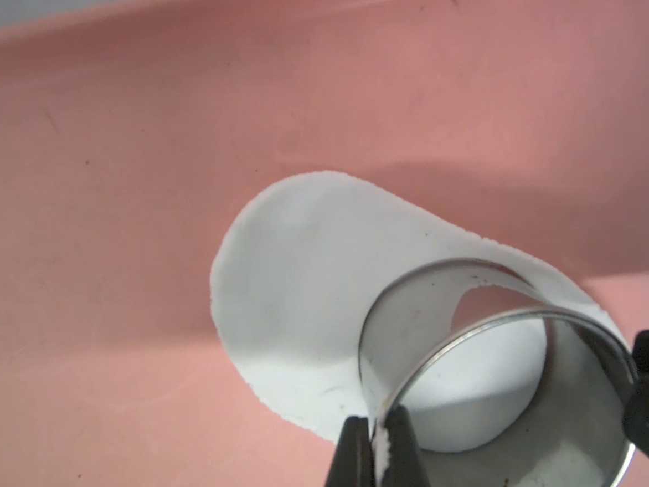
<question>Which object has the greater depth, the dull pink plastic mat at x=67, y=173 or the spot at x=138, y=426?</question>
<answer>The spot at x=138, y=426 is deeper.</answer>
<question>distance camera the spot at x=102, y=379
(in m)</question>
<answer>Somewhere near 0.119 m.</answer>
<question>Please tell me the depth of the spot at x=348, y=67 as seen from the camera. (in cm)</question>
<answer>That's 9.5 cm.</answer>
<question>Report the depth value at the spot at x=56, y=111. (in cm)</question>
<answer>I'd estimate 9.5 cm.</answer>
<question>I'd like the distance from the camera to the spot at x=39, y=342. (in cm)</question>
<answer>11.4 cm, roughly.</answer>
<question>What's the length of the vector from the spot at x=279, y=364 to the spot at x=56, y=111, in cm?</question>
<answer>My estimate is 8.6 cm.</answer>
